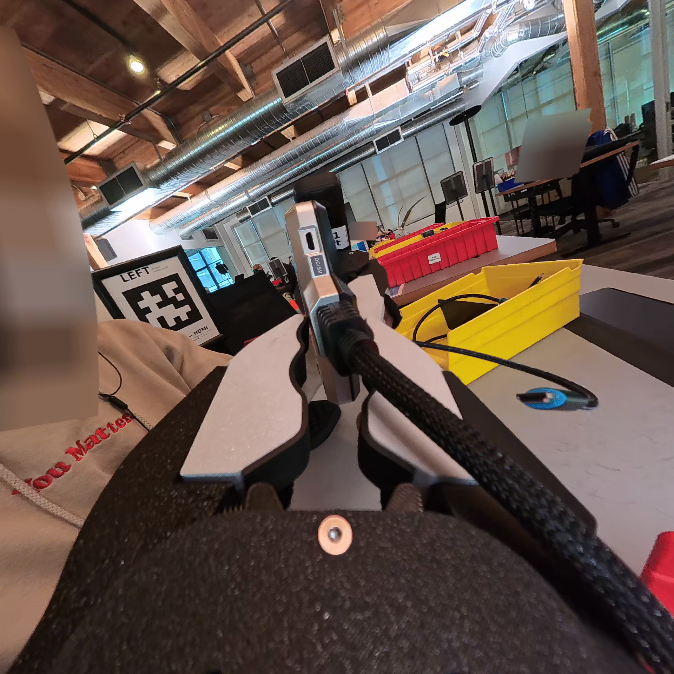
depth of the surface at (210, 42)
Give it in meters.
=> 2.732 m.
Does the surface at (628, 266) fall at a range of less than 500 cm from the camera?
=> Yep.
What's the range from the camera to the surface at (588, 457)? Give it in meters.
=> 0.275 m.
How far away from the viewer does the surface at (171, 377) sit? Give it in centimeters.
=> 42.9 cm.
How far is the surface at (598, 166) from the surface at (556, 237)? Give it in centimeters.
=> 79.9 cm.
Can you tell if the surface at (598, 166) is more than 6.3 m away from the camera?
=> Nope.
